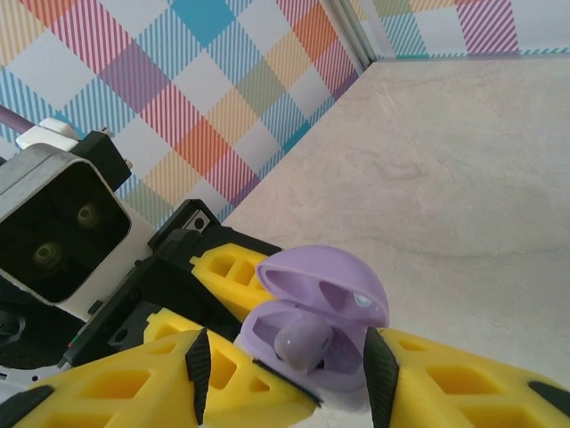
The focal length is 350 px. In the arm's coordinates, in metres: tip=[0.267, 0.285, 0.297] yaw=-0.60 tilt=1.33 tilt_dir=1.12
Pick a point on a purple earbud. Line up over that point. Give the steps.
Purple earbud: at (301, 343)
Spot straight below the gripper: (307, 363)
Error right in the image: about 0.000 m
Error up in the image: about 0.006 m
Image right, in the arm's axes = (cos(yaw), sin(yaw)) = (cos(-0.60), sin(-0.60)) = (0.825, -0.565)
Image up, in the arm's axes = (-sin(yaw), cos(yaw)) = (0.565, 0.825)
Move = error right * image right + error up * image up = 0.000 * (0.825, -0.565) + 0.006 * (0.565, 0.825) = (0.003, 0.005) m
Goal = tip + move = (0.267, 0.285) + (0.003, 0.005) = (0.270, 0.290) m
Distance to move = sqrt(0.003^2 + 0.005^2) = 0.006 m
Lined up to begin with (within 0.02 m)? 0.006 < 0.02, so yes
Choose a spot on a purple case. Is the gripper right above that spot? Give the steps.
Purple case: at (323, 281)
Spot straight below the gripper: (307, 363)
Error right in the image: about 0.011 m
Error up in the image: about 0.021 m
Image right, in the arm's axes = (cos(yaw), sin(yaw)) = (cos(-0.60), sin(-0.60)) = (0.825, -0.565)
Image up, in the arm's axes = (-sin(yaw), cos(yaw)) = (0.565, 0.825)
Move = error right * image right + error up * image up = 0.011 * (0.825, -0.565) + 0.021 * (0.565, 0.825) = (0.021, 0.011) m
Goal = tip + move = (0.267, 0.285) + (0.021, 0.011) = (0.288, 0.296) m
Distance to move = sqrt(0.021^2 + 0.011^2) = 0.024 m
Lined up (within 0.02 m)? 0.024 >= 0.02, so no
